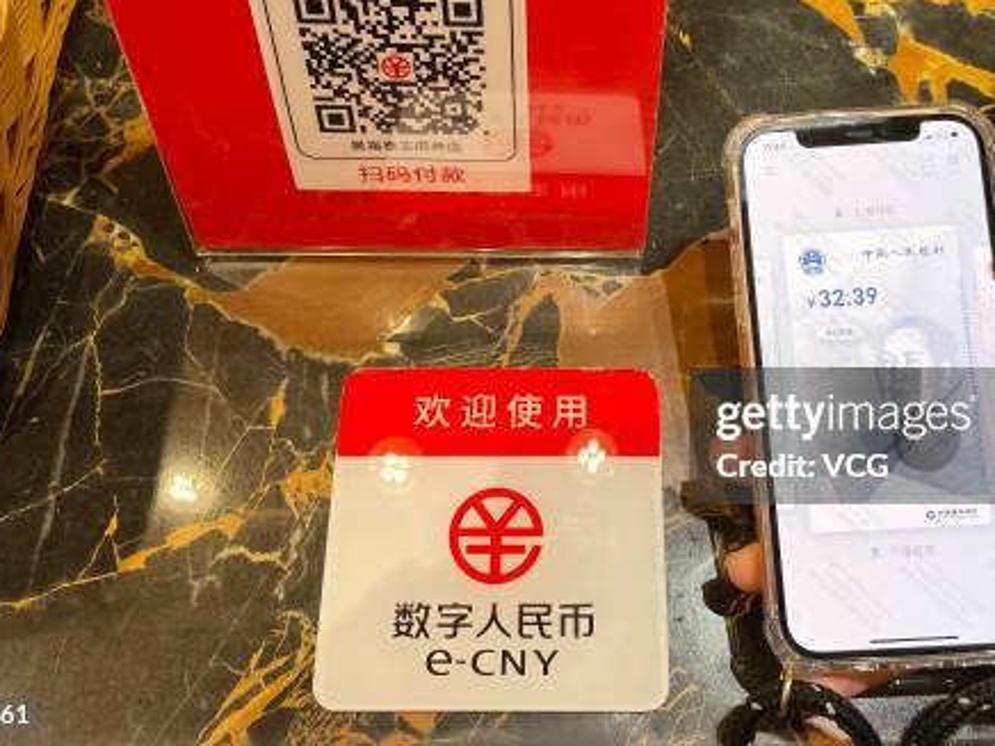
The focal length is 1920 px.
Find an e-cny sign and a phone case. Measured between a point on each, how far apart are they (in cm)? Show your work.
E-cny sign: at (496, 541), depth ~ 53.1 cm
Phone case: at (747, 359), depth ~ 53.5 cm
Offset across the image ~ 8.6 cm
Depth offset = 53.5 - 53.1 = 0.4 cm
Distance = sqrt(offset across the image**2 + depth offset**2) = sqrt(8.6**2 + 0.4**2) = 8.6 cm
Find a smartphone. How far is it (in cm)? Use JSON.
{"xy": [872, 318], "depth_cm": 53.4}
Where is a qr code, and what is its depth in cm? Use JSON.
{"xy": [395, 74], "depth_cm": 50.6}
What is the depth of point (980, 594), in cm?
51.5
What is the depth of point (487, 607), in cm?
52.4
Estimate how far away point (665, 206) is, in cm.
59.4
